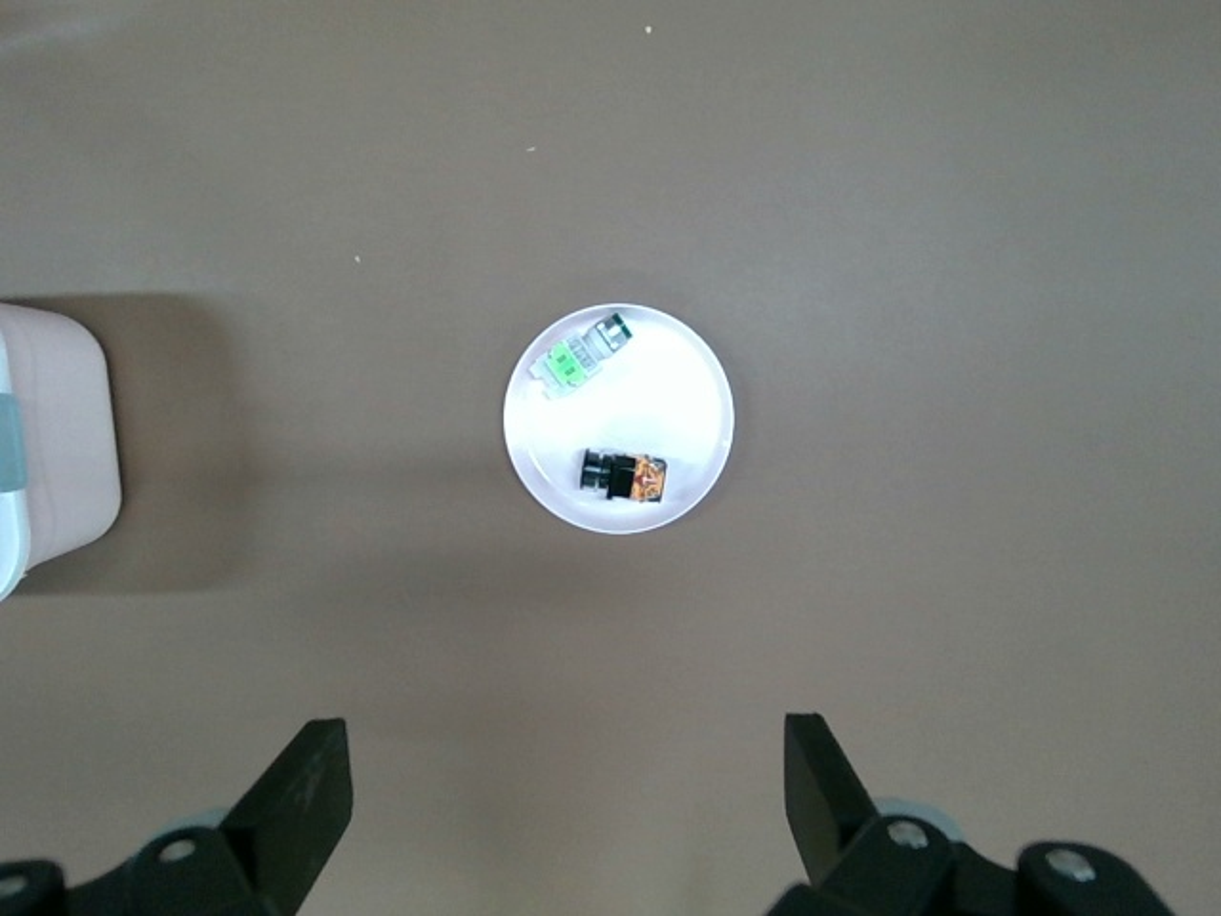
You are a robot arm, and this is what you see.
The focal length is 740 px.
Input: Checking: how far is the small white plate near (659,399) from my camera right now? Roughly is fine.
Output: 604 mm
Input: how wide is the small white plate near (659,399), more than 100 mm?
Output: yes
